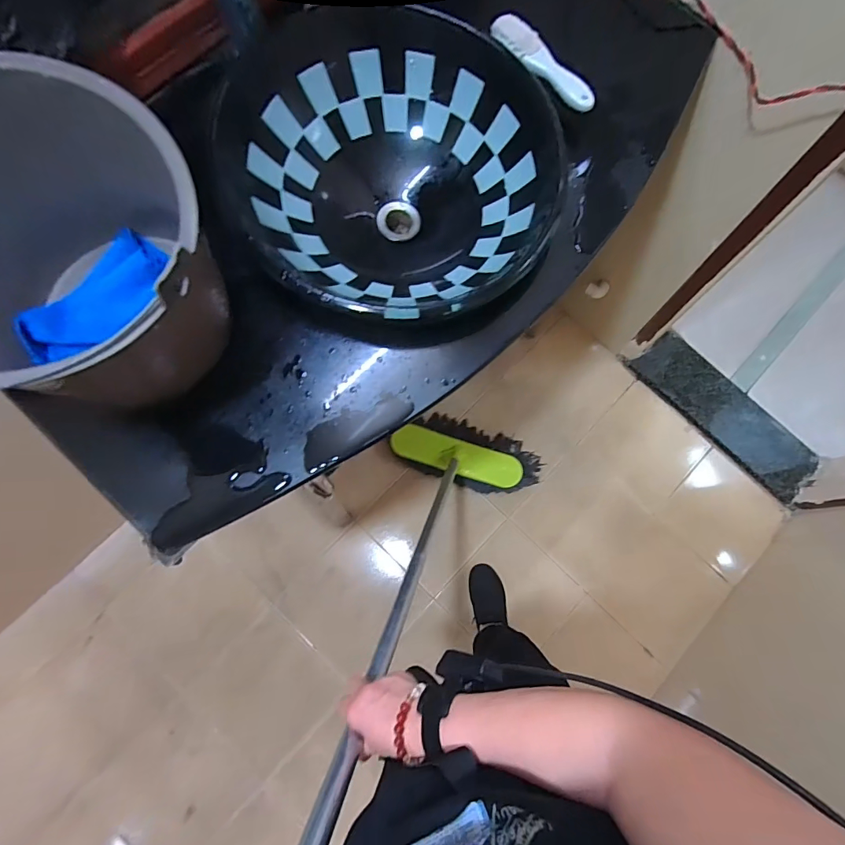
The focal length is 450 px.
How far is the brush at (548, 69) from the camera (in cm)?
57.1
